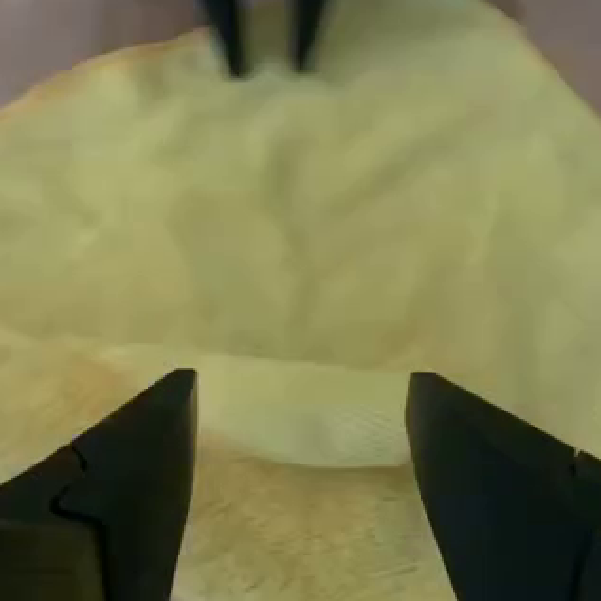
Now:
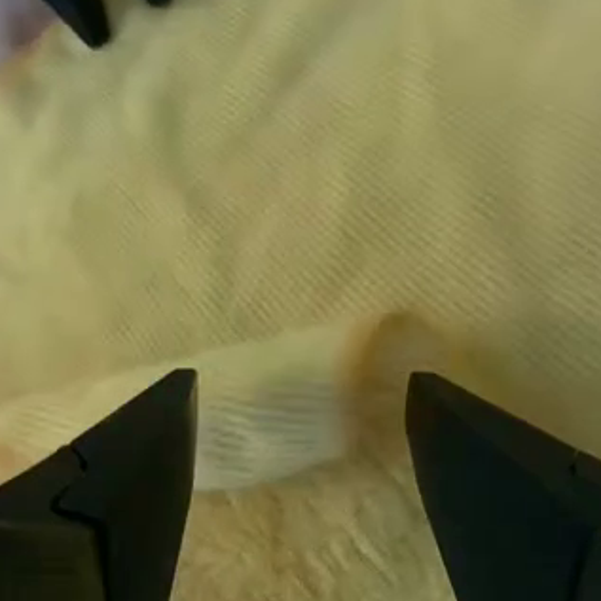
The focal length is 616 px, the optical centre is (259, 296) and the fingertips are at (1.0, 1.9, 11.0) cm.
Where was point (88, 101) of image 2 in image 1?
[211, 117]
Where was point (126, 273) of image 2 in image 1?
[218, 271]
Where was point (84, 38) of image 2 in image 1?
[222, 63]
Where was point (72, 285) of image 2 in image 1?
[165, 261]
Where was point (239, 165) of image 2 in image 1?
[331, 231]
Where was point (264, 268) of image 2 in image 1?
[341, 310]
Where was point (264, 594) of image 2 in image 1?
[297, 548]
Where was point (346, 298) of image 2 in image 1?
[404, 355]
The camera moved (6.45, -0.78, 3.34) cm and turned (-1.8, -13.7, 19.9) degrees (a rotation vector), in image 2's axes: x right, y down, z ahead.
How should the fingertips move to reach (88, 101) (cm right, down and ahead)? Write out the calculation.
Match in image 1: (211, 117)
Lens distortion: small
With the camera's turn undone = (211, 117) rotated by (1.8, 13.7, -19.9) degrees = (294, 98)
Shift in x = 294 − 88 = 206 px
Pixels from centre = 294 − 259 = 35 px
Depth = (focal length × move right − pixels from centre × move ahead) / shift = (616 × 6.45 − 35 × 3.34) / 206 = (3973.2 − 116.9) / 206 = 3856.3 / 206 = 18.7 cm
Right of the camera = (x − centre x) × depth / focal length = (88 − 259) × 18.7 / 616 = -5.2 cm
Down from the camera = (y − centre y) × depth / focal length = (101 − 296) × 18.7 / 616 = -5.9 cm
Offset = (right, down, depth) − fingertips = (-5.2, -5.9, 18.7) − (1.0, 1.9, 11.0) = (-6.2, -7.8, 7.7) cm
Would the fingertips close on that exact spot? no
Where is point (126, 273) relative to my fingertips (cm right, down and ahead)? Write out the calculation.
Match in image 1: (218, 271)
Lens distortion: small
With the camera's turn undone = (218, 271) rotated by (1.8, 13.7, -19.9) degrees = (354, 242)
Shift in x = 354 − 126 = 228 px
Pixels from centre = 354 − 259 = 95 px
Depth = (focal length × move right − pixels from centre × move ahead) / shift = (616 × 6.45 − 95 × 3.34) / 228 = (3973.2 − 317.3) / 228 = 3655.9 / 228 = 16.0 cm
Right of the camera = (x − centre x) × depth / focal length = (126 − 259) × 16.0 / 616 = -3.5 cm
Down from the camera = (y − centre y) × depth / focal length = (273 − 296) × 16.0 / 616 = -0.6 cm
Offset = (right, down, depth) − fingertips = (-3.5, -0.6, 16.0) − (1.0, 1.9, 11.0) = (-4.5, -2.5, 5.0) cm
Would the fingertips close on that exact spot? no
